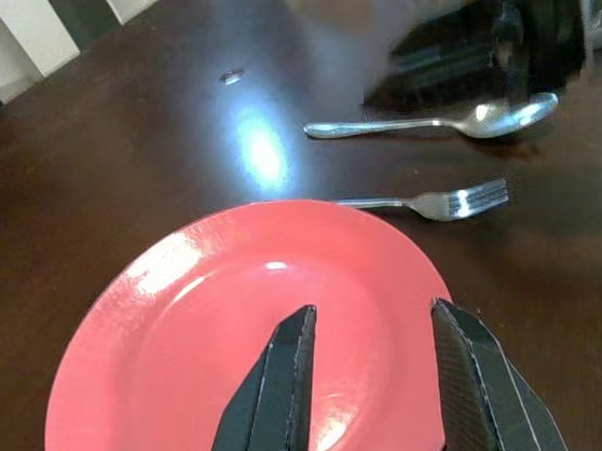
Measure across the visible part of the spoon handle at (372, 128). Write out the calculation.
Physical span ≈ 12.5 cm
Opposite edges: (304, 131), (454, 125)
Span in the image = √((454 - 304)² + (131 - 125)²) = 150 px
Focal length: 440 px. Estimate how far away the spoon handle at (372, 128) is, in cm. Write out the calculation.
Depth = focal length · physical span / span in the image = 440 · 12.5 / 150 = 36.7 cm
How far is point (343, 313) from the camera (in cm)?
24.5
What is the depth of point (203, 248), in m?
0.29
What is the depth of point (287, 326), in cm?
9.2
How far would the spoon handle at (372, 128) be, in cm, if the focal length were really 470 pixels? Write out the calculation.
Depth = focal length · physical span / span in the image = 470 · 12.5 / 150 = 39.2 cm
